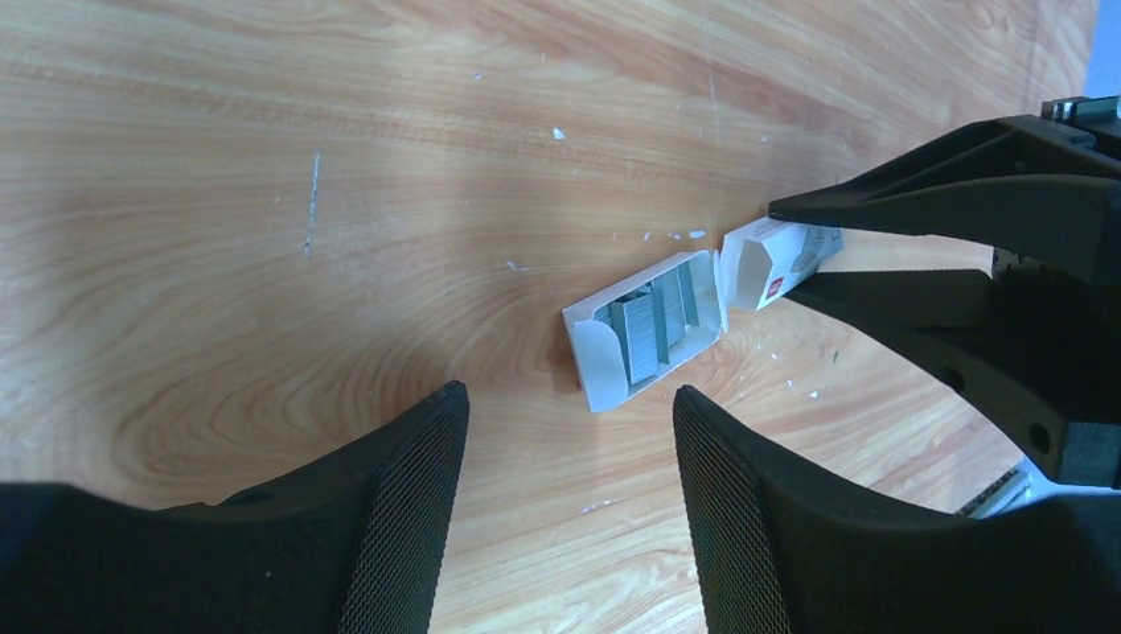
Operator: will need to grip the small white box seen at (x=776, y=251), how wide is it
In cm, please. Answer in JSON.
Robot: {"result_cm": 3.1}
